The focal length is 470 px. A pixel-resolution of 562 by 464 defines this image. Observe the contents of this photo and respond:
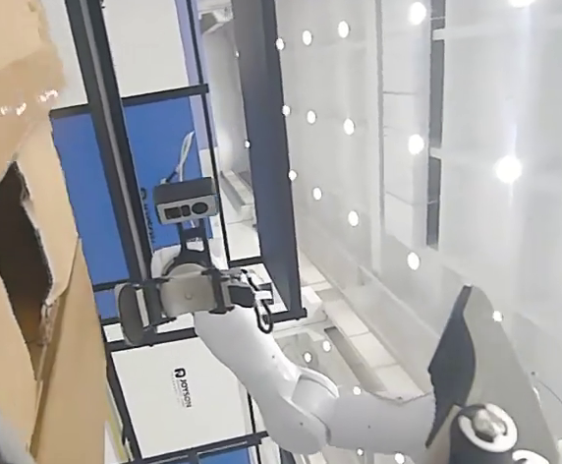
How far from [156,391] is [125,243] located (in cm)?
293.3

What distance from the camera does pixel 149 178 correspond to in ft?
9.949

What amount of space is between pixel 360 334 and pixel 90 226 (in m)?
4.400

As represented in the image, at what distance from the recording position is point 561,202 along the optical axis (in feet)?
14.553

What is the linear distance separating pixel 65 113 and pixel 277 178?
232.6cm

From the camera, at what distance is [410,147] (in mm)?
5608

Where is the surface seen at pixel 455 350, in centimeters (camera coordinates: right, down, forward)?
(3.9, 2.7, 10.8)

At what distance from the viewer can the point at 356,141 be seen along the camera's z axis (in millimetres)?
6309

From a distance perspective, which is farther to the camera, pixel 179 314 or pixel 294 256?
pixel 294 256

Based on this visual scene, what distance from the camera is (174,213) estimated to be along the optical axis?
49.4cm

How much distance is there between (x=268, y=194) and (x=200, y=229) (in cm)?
57.6

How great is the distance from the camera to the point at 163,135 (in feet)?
9.784

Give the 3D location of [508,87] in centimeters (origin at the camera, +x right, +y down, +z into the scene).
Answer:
(210.2, -132.9, 465.1)

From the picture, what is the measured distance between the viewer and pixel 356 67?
5.972m

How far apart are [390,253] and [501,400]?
20.820 feet

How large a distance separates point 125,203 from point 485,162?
4775 mm

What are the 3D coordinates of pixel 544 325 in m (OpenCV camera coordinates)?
(2.602, 0.928, 4.799)

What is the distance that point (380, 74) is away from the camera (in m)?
5.732

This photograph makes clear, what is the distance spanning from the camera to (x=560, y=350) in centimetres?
468.7
